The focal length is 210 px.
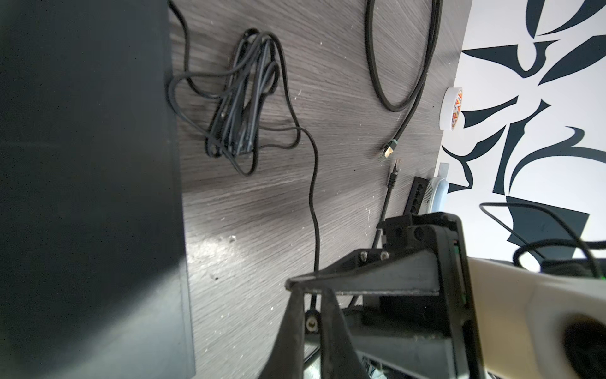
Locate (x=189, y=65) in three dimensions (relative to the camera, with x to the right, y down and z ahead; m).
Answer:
(-0.056, -0.051, 0.098)

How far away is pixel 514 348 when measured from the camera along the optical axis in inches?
3.75

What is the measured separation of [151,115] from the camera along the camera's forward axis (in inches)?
2.80

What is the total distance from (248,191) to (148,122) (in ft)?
0.239

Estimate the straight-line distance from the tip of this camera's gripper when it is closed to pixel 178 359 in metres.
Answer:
0.067

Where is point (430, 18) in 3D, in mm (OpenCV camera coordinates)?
(175, -223, 309)

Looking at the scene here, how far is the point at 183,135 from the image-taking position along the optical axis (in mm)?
102

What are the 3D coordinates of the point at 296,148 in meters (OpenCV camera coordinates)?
(-0.010, -0.024, 0.163)

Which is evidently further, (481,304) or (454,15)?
(454,15)

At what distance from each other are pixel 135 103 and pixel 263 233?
0.354 ft

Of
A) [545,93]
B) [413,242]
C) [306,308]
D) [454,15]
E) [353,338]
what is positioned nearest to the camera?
[353,338]

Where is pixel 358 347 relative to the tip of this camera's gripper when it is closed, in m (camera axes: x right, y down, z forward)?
(0.023, 0.021, 0.004)

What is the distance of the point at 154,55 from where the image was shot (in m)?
0.068

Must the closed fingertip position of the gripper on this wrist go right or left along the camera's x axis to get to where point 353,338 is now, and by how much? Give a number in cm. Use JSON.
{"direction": "right", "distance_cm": 2.1}

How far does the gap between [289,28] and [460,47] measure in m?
0.549

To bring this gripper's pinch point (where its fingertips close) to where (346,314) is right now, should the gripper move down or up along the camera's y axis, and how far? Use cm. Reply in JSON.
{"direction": "down", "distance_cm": 2.0}

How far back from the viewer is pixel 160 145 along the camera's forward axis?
75 millimetres

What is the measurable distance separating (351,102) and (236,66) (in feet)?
0.407

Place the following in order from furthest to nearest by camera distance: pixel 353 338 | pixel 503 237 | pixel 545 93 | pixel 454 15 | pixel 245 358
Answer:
pixel 503 237 → pixel 545 93 → pixel 454 15 → pixel 245 358 → pixel 353 338

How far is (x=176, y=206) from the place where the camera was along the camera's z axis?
0.273 ft

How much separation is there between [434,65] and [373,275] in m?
0.407

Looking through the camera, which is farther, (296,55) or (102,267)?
(296,55)

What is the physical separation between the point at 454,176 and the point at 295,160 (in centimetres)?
60.5

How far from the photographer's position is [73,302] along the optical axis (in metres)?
0.067

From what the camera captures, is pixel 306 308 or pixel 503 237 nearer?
pixel 306 308

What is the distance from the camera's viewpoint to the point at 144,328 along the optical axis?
0.085 m

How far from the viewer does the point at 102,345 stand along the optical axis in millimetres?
76
